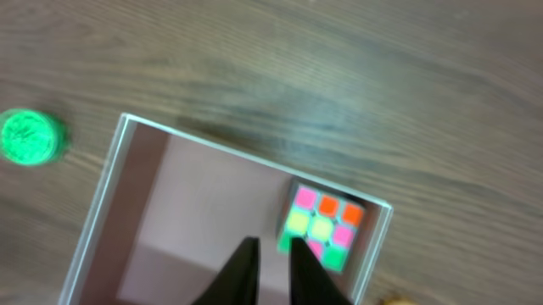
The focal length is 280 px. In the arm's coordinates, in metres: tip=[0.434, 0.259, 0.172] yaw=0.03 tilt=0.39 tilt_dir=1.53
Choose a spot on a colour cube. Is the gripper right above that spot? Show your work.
Colour cube: pixel (323, 219)
Going straight down, the gripper lands at: (265, 179)
Offset right in the image ~ 0.047 m
Offset up in the image ~ -0.024 m
Image right, in the arm's axes = (cos(yaw), sin(yaw)) = (cos(0.03), sin(0.03)) = (1.000, 0.030)
Image up, in the arm's axes = (-sin(yaw), cos(yaw)) = (-0.030, 1.000)
Move = offset right * image right + offset up * image up = 0.047 * (1.000, 0.030) + (-0.024) * (-0.030, 1.000) = (0.048, -0.023) m
Goal = tip + move = (0.434, 0.259) + (0.048, -0.023) = (0.482, 0.236) m
Distance to move = sqrt(0.048**2 + (-0.023)**2) = 0.053 m
Lined up (within 0.02 m)? 0.053 >= 0.02, so no
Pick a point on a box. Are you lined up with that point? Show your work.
Box: pixel (191, 195)
Going straight down, the gripper lands at: (265, 179)
Offset right in the image ~ -0.074 m
Offset up in the image ~ -0.016 m
Image right, in the arm's axes = (cos(yaw), sin(yaw)) = (cos(0.03), sin(0.03)) = (1.000, 0.030)
Image up, in the arm's axes = (-sin(yaw), cos(yaw)) = (-0.030, 1.000)
Move = offset right * image right + offset up * image up = -0.074 * (1.000, 0.030) + (-0.016) * (-0.030, 1.000) = (-0.074, -0.018) m
Goal = tip + move = (0.434, 0.259) + (-0.074, -0.018) = (0.360, 0.241) m
Distance to move = sqrt((-0.074)**2 + (-0.018)**2) = 0.076 m
Lined up (within 0.02 m)? 0.076 >= 0.02, so no
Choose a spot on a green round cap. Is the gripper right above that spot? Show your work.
Green round cap: pixel (32, 138)
Going straight down, the gripper lands at: (265, 179)
Offset right in the image ~ -0.215 m
Offset up in the image ~ 0.040 m
Image right, in the arm's axes = (cos(yaw), sin(yaw)) = (cos(0.03), sin(0.03)) = (1.000, 0.030)
Image up, in the arm's axes = (-sin(yaw), cos(yaw)) = (-0.030, 1.000)
Move = offset right * image right + offset up * image up = -0.215 * (1.000, 0.030) + 0.040 * (-0.030, 1.000) = (-0.216, 0.034) m
Goal = tip + move = (0.434, 0.259) + (-0.216, 0.034) = (0.218, 0.293) m
Distance to move = sqrt((-0.216)**2 + 0.034**2) = 0.219 m
Lined up (within 0.02 m)? 0.219 >= 0.02, so no
